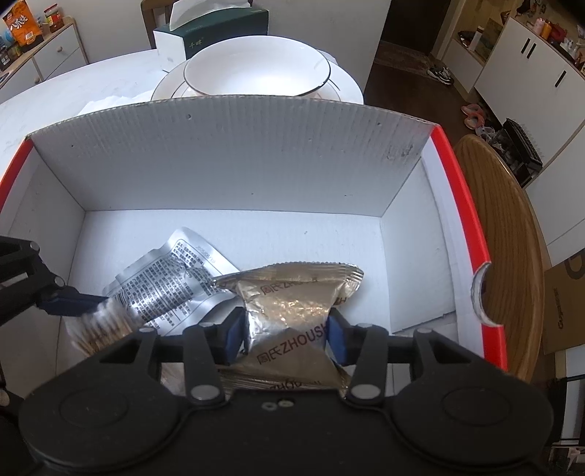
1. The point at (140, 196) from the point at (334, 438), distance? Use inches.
Roughly 8.5 inches.
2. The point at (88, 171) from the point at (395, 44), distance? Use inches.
Roughly 116.5 inches.
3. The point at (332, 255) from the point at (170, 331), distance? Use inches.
Roughly 5.2 inches.
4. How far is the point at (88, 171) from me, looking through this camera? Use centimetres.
It's about 16.0 centimetres away.
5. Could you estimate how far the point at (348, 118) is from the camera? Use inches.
I'd say 5.3 inches.
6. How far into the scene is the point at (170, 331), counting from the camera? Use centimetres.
Depth: 16.7 centimetres.
